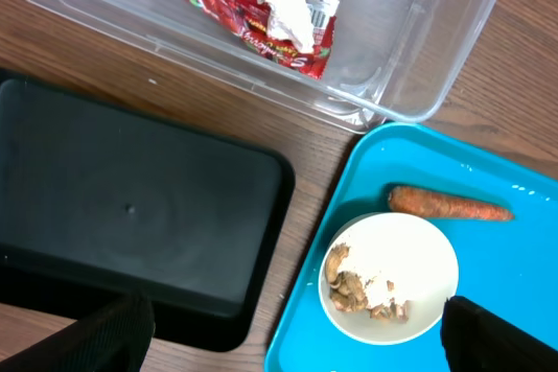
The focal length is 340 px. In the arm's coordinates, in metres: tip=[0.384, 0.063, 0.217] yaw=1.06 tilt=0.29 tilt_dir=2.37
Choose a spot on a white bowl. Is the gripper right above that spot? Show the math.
White bowl: pixel (396, 235)
Where the gripper would land: (279, 183)
Gap right in the picture ≈ 0.106 m
Gap up in the picture ≈ -0.044 m
Picture right, in the arm's axes = (cos(yaw), sin(yaw)) = (cos(1.06), sin(1.06)) = (0.489, 0.872)
Picture up, in the arm's axes = (-sin(yaw), cos(yaw)) = (-0.872, 0.489)
Move = gap right × picture right + gap up × picture up = 0.106 × (0.489, 0.872) + (-0.044) × (-0.872, 0.489) = (0.090, 0.071) m
Goal = tip + move = (0.384, 0.063) + (0.090, 0.071) = (0.474, 0.134) m
Distance to move = √(0.090² + 0.071²) = 0.115 m
Lined up (within 0.02 m)? 0.115 ≥ 0.02, so no
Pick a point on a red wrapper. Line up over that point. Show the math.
Red wrapper: pixel (242, 15)
Where the gripper would land: (279, 183)
Gap right in the picture ≈ -0.028 m
Gap up in the picture ≈ 0.132 m
Picture right, in the arm's axes = (cos(yaw), sin(yaw)) = (cos(1.06), sin(1.06)) = (0.489, 0.872)
Picture up, in the arm's axes = (-sin(yaw), cos(yaw)) = (-0.872, 0.489)
Move = gap right × picture right + gap up × picture up = -0.028 × (0.489, 0.872) + 0.132 × (-0.872, 0.489) = (-0.129, 0.040) m
Goal = tip + move = (0.384, 0.063) + (-0.129, 0.040) = (0.255, 0.103) m
Distance to move = √((-0.129)² + 0.040²) = 0.135 m
Lined up before moving (within 0.02 m)? 0.135 ≥ 0.02, so no
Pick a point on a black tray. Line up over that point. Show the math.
Black tray: pixel (134, 203)
Where the gripper would land: (279, 183)
Gap right in the picture ≈ -0.132 m
Gap up in the picture ≈ -0.019 m
Picture right, in the arm's axes = (cos(yaw), sin(yaw)) = (cos(1.06), sin(1.06)) = (0.489, 0.872)
Picture up, in the arm's axes = (-sin(yaw), cos(yaw)) = (-0.872, 0.489)
Move = gap right × picture right + gap up × picture up = -0.132 × (0.489, 0.872) + (-0.019) × (-0.872, 0.489) = (-0.048, -0.124) m
Goal = tip + move = (0.384, 0.063) + (-0.048, -0.124) = (0.336, -0.061) m
Distance to move = √((-0.048)² + (-0.124)²) = 0.133 m
Lined up before moving (within 0.02 m)? 0.133 ≥ 0.02, so no
